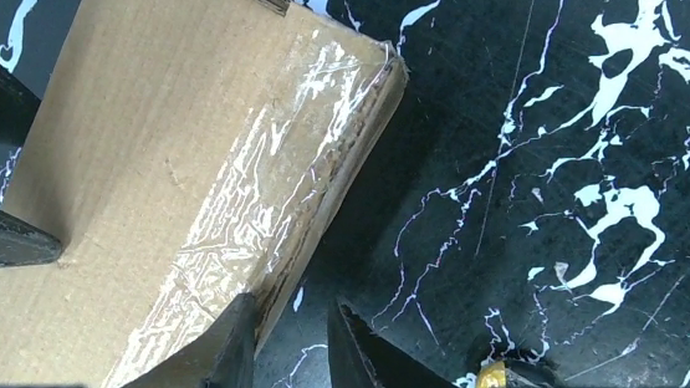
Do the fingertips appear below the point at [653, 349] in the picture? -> No.
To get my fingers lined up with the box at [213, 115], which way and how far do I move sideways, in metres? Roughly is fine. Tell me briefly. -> Roughly 0.02 m to the left.
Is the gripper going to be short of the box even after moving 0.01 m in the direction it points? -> yes
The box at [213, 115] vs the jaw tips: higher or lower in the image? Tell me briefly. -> In the image, the box at [213, 115] appears higher than the jaw tips.
